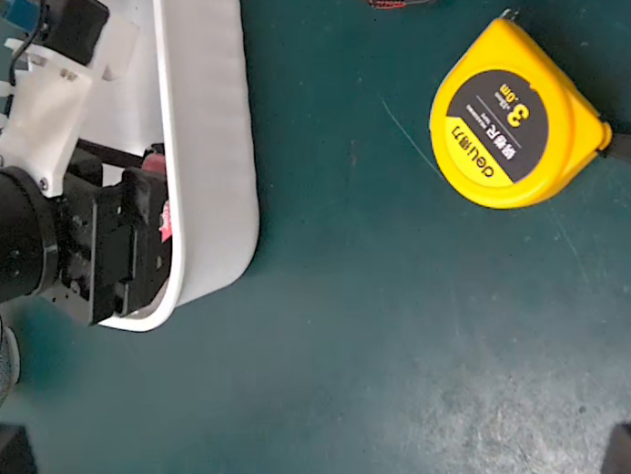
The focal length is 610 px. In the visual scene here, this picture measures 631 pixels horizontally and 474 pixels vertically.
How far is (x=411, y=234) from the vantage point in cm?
28.5

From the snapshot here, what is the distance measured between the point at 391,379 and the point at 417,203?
0.079 metres

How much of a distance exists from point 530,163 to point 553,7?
0.060 metres

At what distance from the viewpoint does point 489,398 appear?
0.884ft

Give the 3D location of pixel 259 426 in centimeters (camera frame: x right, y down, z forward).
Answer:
(-3.2, 9.7, 37.3)

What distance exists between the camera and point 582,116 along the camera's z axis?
0.685 feet

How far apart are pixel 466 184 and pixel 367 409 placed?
130mm

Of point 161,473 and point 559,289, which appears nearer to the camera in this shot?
point 559,289

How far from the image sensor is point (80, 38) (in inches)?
11.61

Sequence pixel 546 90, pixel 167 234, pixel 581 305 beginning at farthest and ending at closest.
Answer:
1. pixel 167 234
2. pixel 581 305
3. pixel 546 90

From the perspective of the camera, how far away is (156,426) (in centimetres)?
45.2

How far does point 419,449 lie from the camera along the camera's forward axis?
0.976 ft

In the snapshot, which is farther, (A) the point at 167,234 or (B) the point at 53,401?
(B) the point at 53,401

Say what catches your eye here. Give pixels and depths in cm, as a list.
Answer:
- small yellow tape [514,115]: 21.8 cm
- mat [450,388]: 28.2 cm

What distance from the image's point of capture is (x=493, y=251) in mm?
259

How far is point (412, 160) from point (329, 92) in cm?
5.9

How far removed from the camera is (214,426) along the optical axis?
15.93 inches

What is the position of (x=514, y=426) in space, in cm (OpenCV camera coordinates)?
(7.9, 6.7, 26.4)
